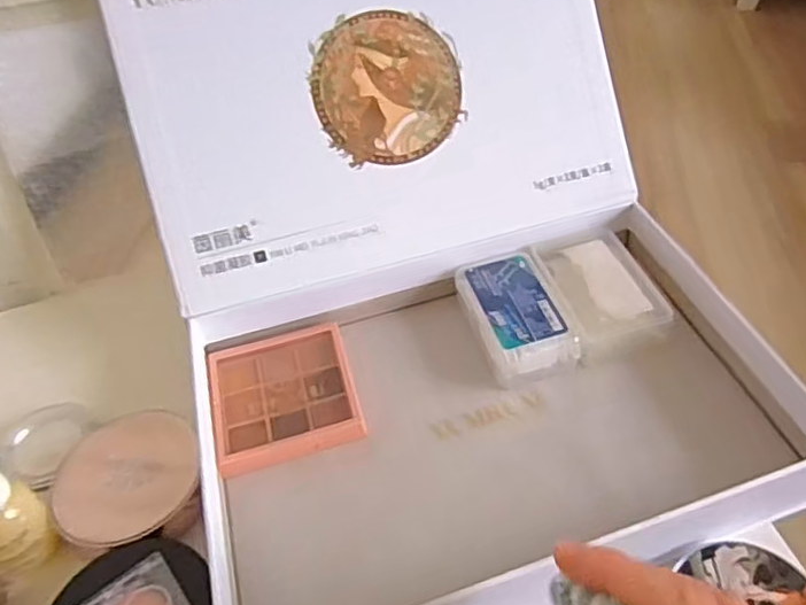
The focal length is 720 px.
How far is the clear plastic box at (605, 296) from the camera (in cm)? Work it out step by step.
Edges: (586, 237), (633, 348)
Real size: about 7.4 cm
Size in pixels = sqrt((633 - 586)^2 + (348 - 237)^2) = 121 px
Distance = focal length * real size / size in pixels = 720 * 7.4 / 121 = 44.0 cm
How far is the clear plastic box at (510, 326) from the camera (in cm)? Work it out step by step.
Edges: (490, 260), (545, 375)
Real size: about 7.6 cm
Size in pixels = sqrt((545 - 490)^2 + (375 - 260)^2) = 127 px
Distance = focal length * real size / size in pixels = 720 * 7.6 / 127 = 43.1 cm
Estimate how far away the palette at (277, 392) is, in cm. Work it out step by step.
Edges: (211, 417), (352, 378)
Real size: about 8.2 cm
Size in pixels = sqrt((352 - 211)^2 + (417 - 378)^2) = 146 px
Distance = focal length * real size / size in pixels = 720 * 8.2 / 146 = 40.4 cm
